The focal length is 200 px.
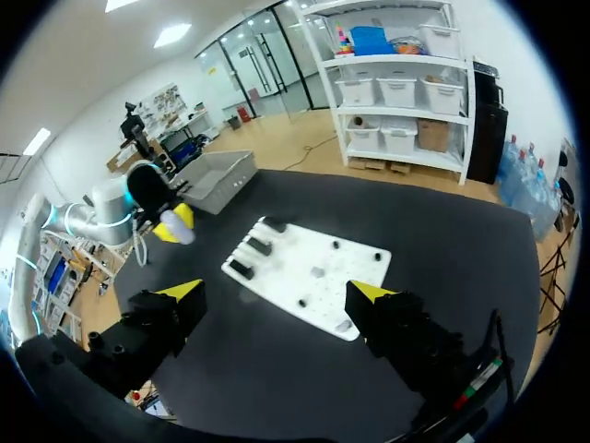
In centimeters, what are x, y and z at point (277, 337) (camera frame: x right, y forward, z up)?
(-1.0, 26.5, -19.3)

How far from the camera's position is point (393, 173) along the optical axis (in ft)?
4.956

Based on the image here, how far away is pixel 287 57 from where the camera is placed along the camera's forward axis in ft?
8.811

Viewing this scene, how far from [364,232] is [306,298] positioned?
16.3cm

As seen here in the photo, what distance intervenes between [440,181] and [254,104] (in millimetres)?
4159

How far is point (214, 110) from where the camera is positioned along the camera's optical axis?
4269 mm

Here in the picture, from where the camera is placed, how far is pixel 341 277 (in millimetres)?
297

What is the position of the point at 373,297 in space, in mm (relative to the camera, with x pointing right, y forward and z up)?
(43, 80, -39)

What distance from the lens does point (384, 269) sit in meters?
0.275

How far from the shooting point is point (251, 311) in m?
0.313

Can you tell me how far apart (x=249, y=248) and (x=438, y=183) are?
1.634 metres

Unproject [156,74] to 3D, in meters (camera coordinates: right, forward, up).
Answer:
(-2.838, 2.789, 3.157)

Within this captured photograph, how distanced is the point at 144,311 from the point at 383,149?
181.1 cm

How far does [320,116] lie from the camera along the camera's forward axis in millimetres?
2994

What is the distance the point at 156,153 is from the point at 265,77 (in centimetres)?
276.7

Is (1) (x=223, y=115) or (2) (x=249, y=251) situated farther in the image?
(1) (x=223, y=115)

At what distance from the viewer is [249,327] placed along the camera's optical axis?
0.956 feet

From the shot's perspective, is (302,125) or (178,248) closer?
(178,248)

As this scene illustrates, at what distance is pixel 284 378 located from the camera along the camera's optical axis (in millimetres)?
211

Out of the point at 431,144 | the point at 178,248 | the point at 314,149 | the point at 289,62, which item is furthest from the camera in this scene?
the point at 289,62

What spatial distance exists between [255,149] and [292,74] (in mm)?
1747

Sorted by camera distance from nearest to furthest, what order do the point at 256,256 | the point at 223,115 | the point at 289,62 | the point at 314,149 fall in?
1. the point at 256,256
2. the point at 314,149
3. the point at 289,62
4. the point at 223,115

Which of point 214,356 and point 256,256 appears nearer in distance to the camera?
point 214,356
